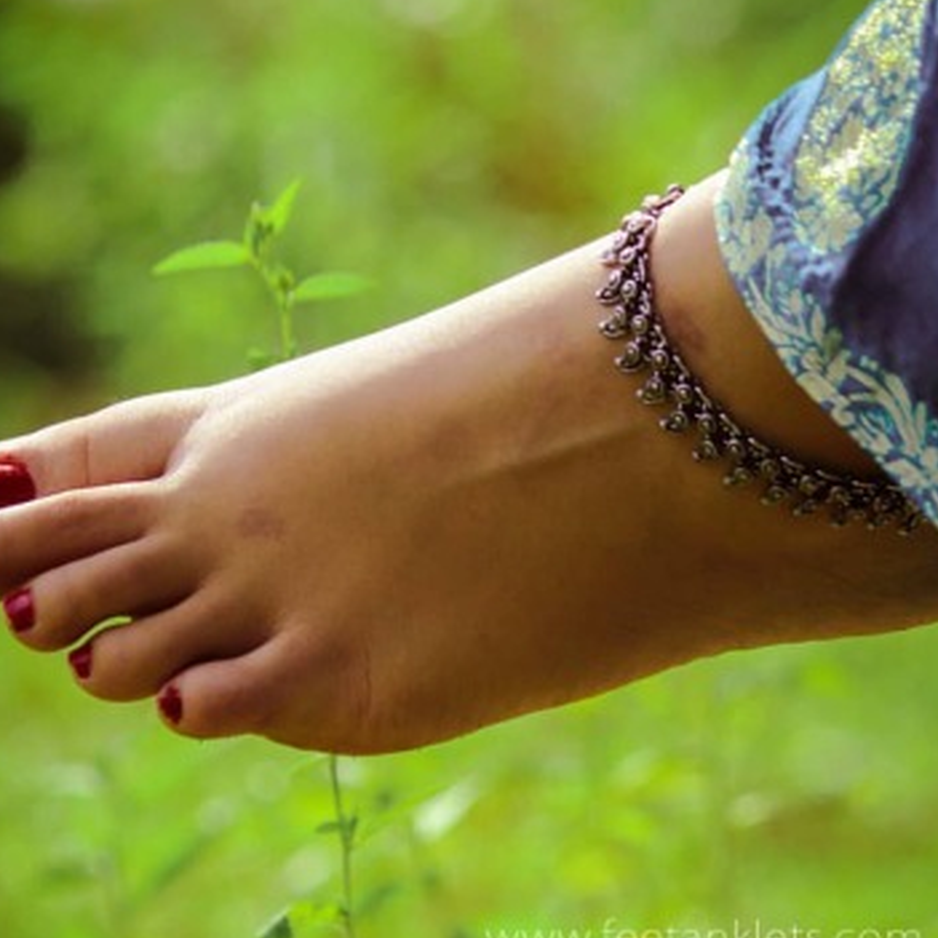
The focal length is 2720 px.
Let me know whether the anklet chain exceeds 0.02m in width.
No

